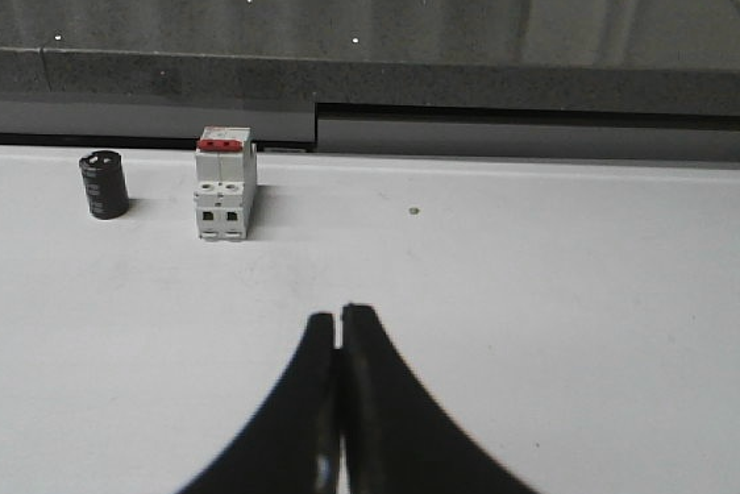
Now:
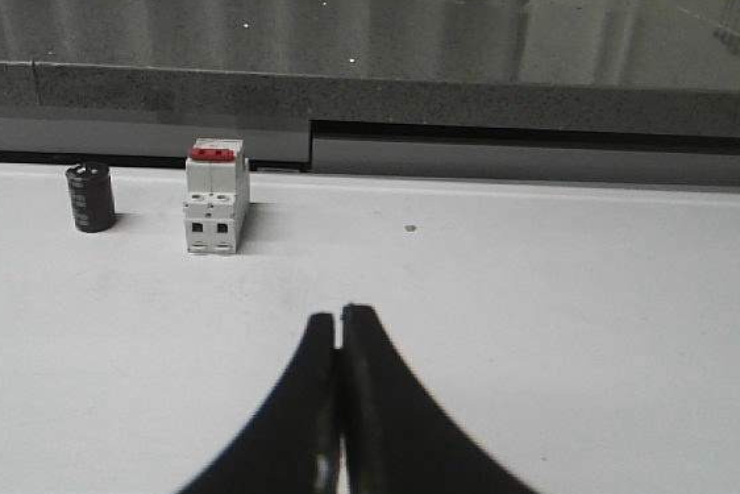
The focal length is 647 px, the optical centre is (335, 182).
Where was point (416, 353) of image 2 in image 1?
[418, 341]
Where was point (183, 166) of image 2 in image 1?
[192, 152]
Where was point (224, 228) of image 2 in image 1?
[234, 216]
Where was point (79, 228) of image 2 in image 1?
[94, 215]
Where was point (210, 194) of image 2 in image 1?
[219, 183]
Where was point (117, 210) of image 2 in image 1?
[130, 195]
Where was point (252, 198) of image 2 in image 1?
[259, 181]
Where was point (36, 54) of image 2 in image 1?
[43, 39]
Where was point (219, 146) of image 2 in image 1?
[226, 136]
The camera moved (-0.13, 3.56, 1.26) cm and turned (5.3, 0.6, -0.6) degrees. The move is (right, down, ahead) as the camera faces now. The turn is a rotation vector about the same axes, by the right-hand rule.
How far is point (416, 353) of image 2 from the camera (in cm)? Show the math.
Same point in image 1: (418, 341)
Lens distortion: small
With the camera's turn undone = (418, 341) rotated by (-5.3, -0.6, 0.6) degrees = (411, 407)
Shift in y = 407 - 353 = 54 px
Pixels from centre = 407 - 182 = 225 px
Depth = (focal length · move down - pixels from centre · move ahead) / shift = (647 · 3.56 - 225 · 1.26) / 54 = (2303.32 - 283.5) / 54 = 2019.82 / 54 = 37.4 cm
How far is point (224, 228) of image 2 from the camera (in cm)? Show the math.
Same point in image 1: (234, 216)
Lens distortion: small
With the camera's turn undone = (234, 216) rotated by (-5.3, -0.6, 0.6) degrees = (225, 275)
Shift in y = 275 - 228 = 47 px
Pixels from centre = 275 - 182 = 93 px
Depth = (focal length · move down - pixels from centre · move ahead) / shift = (647 · 3.56 - 93 · 1.26) / 47 = (2303.32 - 117.18) / 47 = 2186.14 / 47 = 46.5 cm
